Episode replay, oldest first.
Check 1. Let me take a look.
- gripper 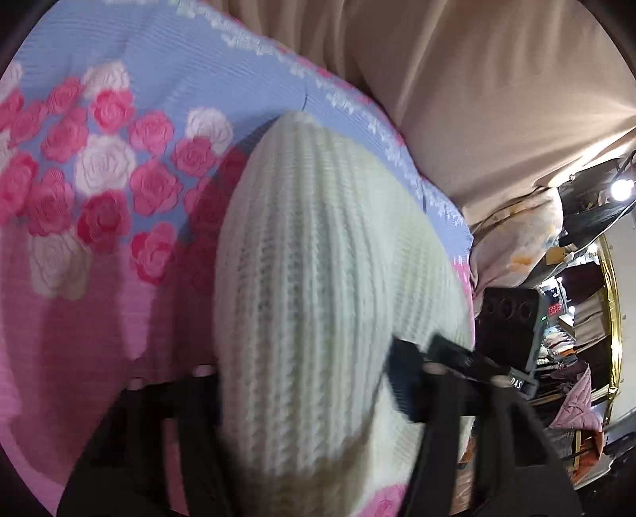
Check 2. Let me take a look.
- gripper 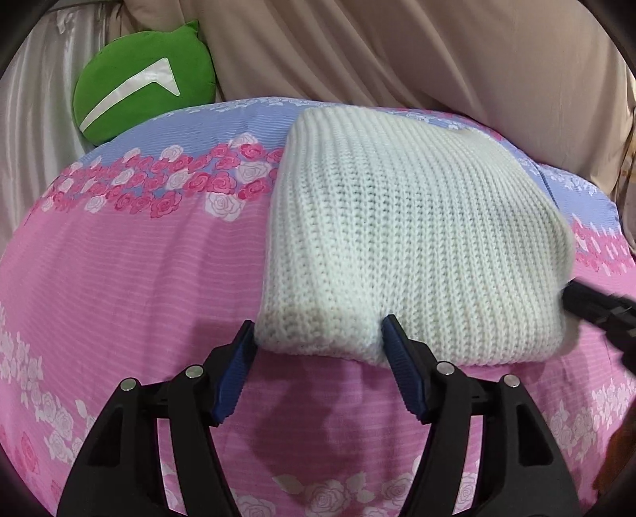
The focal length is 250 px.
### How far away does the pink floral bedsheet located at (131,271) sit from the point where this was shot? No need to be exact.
13 centimeters

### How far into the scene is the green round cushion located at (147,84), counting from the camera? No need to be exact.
30 centimeters

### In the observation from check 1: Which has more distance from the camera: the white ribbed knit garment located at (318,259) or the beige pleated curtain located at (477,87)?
The beige pleated curtain

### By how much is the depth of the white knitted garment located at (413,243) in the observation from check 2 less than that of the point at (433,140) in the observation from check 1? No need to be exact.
34 centimeters

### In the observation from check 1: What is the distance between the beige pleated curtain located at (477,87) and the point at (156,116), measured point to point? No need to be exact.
48 centimeters

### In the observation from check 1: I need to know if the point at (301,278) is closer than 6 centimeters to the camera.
No

